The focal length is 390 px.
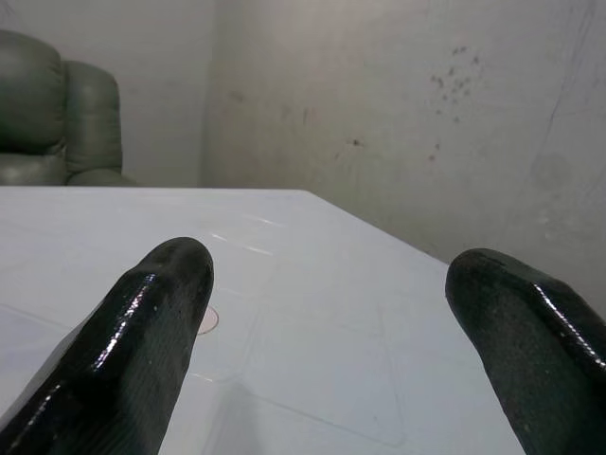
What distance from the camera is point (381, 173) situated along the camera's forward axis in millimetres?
858

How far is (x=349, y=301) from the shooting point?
0.396 m

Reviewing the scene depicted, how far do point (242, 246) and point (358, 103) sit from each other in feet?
1.802

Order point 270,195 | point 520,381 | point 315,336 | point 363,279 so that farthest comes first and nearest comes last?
point 270,195 → point 363,279 → point 315,336 → point 520,381

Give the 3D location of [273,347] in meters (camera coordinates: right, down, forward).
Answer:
(-0.028, 0.094, 0.300)

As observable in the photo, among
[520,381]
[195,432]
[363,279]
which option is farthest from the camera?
[363,279]

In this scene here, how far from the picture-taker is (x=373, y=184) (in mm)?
874

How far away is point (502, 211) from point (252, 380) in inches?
21.31

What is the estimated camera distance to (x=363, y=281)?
1.480ft

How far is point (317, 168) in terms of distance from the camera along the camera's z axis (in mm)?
1008

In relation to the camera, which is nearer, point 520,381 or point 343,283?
point 520,381

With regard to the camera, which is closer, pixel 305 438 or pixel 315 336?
pixel 305 438

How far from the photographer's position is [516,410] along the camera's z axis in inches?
3.03

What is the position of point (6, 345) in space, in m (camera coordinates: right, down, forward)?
(-0.200, 0.078, 0.251)

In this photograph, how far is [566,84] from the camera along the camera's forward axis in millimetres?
561

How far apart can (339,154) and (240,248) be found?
1.751 ft

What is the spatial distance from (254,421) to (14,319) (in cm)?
19.3

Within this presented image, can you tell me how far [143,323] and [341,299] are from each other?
1.128 ft

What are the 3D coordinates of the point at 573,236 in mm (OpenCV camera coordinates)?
(383, 15, 559)

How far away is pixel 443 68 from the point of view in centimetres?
74.5

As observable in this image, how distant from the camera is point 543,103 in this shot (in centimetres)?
58.7

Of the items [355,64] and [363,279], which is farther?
[355,64]

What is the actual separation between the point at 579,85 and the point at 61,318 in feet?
2.241
